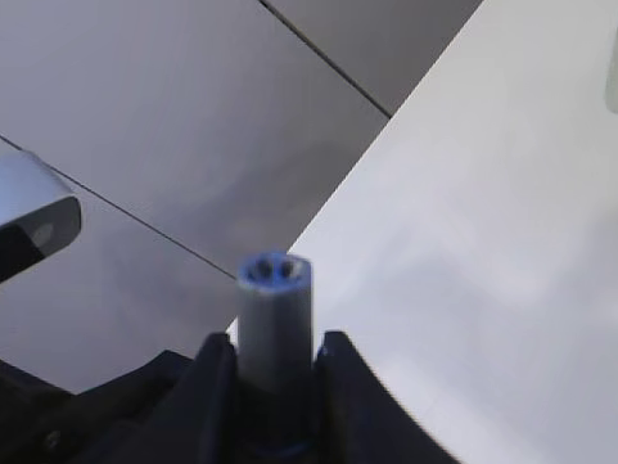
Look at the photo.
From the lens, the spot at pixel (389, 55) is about 109 centimeters away.
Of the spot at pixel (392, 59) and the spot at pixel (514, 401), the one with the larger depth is the spot at pixel (392, 59).
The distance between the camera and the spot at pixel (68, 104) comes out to 98 centimeters.
